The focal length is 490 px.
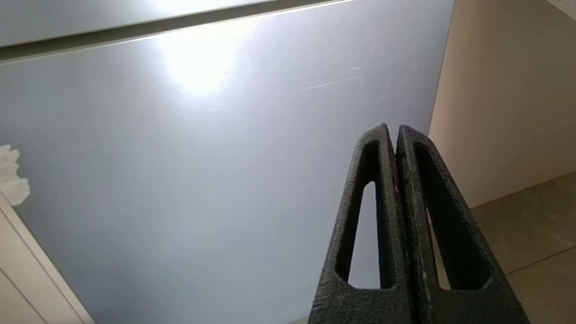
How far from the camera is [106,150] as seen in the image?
2.097 feet

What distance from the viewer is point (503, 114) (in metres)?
0.97

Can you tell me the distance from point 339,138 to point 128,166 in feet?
0.98

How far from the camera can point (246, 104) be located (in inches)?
25.79

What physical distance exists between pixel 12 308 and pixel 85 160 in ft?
1.42

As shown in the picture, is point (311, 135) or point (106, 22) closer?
point (106, 22)

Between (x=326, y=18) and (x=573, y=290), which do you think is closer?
(x=326, y=18)

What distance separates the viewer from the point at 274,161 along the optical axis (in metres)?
0.74

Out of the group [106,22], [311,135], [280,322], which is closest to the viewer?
[106,22]

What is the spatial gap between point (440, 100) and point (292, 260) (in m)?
0.41

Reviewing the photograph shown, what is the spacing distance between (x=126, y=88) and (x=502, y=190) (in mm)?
939

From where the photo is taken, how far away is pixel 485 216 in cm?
126.7

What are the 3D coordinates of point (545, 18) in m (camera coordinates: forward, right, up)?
(0.819, 0.455, 0.255)

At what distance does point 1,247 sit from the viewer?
809 millimetres

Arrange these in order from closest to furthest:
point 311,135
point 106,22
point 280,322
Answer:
point 106,22 → point 311,135 → point 280,322

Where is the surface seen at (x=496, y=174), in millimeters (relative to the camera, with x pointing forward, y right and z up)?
(1115, 491, -29)

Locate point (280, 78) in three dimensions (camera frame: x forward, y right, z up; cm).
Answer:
(64.4, -0.9, 10.9)

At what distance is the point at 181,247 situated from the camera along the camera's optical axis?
2.646 feet

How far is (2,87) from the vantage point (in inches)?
21.49

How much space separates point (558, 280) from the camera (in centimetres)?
113.6

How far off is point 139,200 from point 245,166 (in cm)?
15.1

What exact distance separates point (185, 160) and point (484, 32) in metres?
0.53
